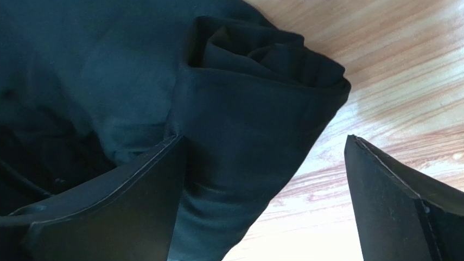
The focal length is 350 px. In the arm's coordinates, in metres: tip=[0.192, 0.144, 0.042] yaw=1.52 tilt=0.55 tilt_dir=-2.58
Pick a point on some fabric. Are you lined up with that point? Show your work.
Fabric: pixel (105, 51)
Spot straight below the gripper: (264, 146)
Error right in the picture ≈ -0.100 m
Error up in the picture ≈ 0.028 m
Picture right, in the arm's axes = (cos(yaw), sin(yaw)) = (cos(1.52), sin(1.52)) = (0.051, 0.999)
Picture up, in the arm's axes = (-sin(yaw), cos(yaw)) = (-0.999, 0.051)
Move = error right × picture right + error up × picture up = -0.100 × (0.051, 0.999) + 0.028 × (-0.999, 0.051) = (-0.033, -0.098) m
Goal = tip + move = (0.192, 0.144) + (-0.033, -0.098) = (0.159, 0.046) m
Length of the move = √((-0.033)² + (-0.098)²) = 0.103 m
Lined up (within 0.02 m)? 0.103 ≥ 0.02, so no
